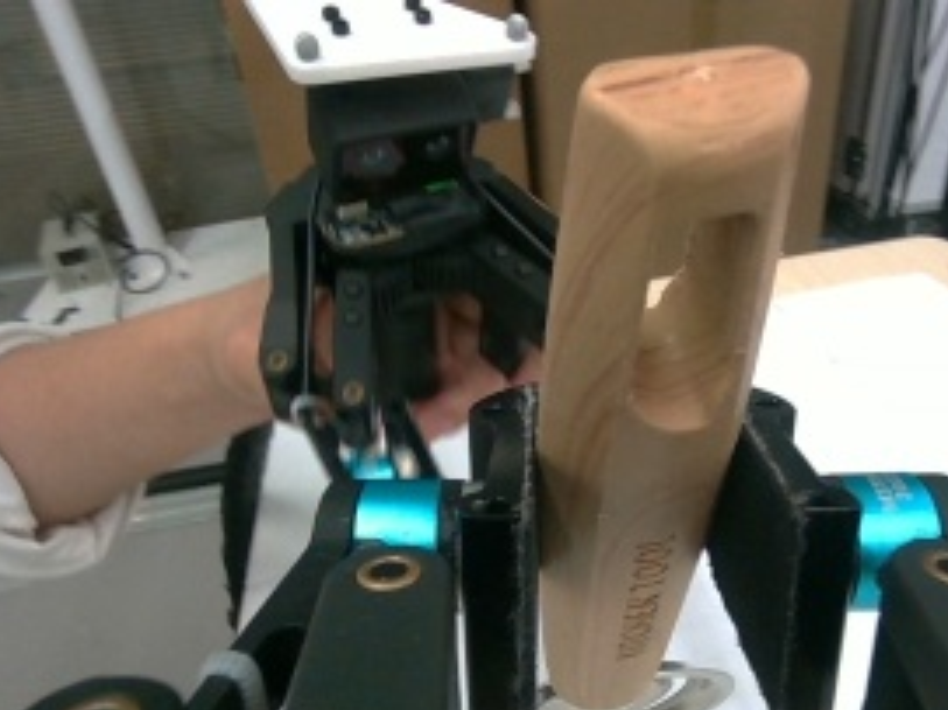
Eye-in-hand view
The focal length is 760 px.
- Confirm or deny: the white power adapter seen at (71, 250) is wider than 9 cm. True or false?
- true
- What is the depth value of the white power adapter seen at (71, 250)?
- 228.6 cm
